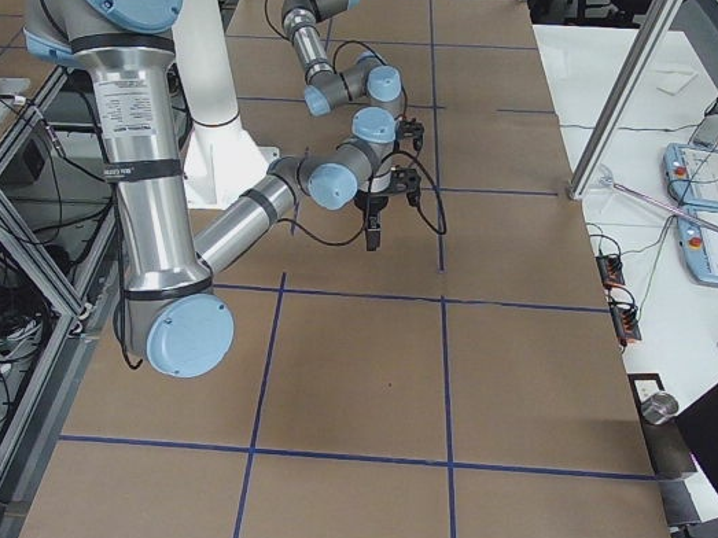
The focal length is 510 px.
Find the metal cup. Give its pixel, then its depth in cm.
(656, 408), 108.6 cm
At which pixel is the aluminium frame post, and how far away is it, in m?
(665, 8), 1.015 m
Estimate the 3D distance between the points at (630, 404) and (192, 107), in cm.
122.0
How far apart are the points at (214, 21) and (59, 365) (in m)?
1.53
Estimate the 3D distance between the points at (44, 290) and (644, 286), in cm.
207.8
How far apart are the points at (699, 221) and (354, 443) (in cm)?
124.6
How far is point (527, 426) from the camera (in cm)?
105.5
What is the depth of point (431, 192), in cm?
145.9
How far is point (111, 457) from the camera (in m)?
1.01
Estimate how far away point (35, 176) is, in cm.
254.3
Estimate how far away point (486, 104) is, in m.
1.71
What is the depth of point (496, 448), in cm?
102.8
